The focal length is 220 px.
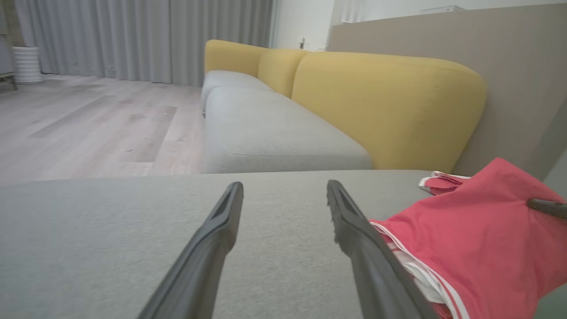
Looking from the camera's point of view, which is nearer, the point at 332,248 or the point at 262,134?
the point at 332,248

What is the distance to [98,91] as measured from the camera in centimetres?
231.8

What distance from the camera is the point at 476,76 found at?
687 mm

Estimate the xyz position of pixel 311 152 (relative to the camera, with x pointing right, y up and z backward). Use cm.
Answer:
(9.0, 5.3, -70.0)

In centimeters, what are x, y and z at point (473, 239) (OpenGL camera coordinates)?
(22.4, -8.3, -24.5)

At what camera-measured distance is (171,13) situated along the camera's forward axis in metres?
2.973

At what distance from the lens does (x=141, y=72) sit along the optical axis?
125.82 inches

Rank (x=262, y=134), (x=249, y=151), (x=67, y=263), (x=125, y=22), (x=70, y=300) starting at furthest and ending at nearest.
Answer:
(x=125, y=22)
(x=262, y=134)
(x=249, y=151)
(x=67, y=263)
(x=70, y=300)

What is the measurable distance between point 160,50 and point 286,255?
3881 millimetres

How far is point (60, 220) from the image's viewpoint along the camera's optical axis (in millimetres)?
259

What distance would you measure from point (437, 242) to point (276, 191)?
9.52 inches

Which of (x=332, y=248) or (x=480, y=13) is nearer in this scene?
(x=332, y=248)

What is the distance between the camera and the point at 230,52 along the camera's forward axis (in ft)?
8.597

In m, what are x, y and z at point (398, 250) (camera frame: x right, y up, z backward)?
(0.140, -0.099, -0.260)

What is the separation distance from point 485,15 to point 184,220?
3.877 ft

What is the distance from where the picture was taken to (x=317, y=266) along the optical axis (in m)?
0.249

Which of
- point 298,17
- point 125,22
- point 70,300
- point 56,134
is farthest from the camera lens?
point 125,22

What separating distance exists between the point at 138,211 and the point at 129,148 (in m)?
1.202

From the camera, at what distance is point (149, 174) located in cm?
105.1

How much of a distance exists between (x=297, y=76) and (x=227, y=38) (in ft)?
7.905

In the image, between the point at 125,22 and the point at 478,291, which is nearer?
the point at 478,291

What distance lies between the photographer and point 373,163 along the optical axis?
84.5 cm

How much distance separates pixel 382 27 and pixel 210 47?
6.882 feet
